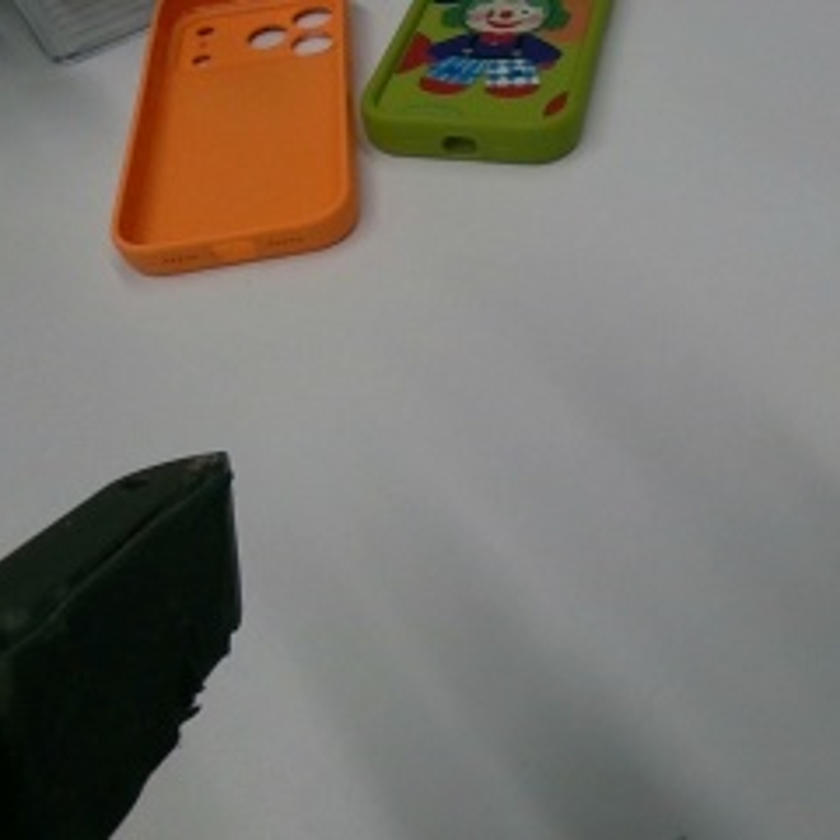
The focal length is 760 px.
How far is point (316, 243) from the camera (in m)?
0.235
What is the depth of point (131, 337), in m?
0.223
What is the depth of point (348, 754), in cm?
15.3
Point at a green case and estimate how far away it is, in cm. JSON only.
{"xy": [484, 78], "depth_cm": 26.3}
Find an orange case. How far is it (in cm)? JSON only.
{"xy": [239, 169], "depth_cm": 25.9}
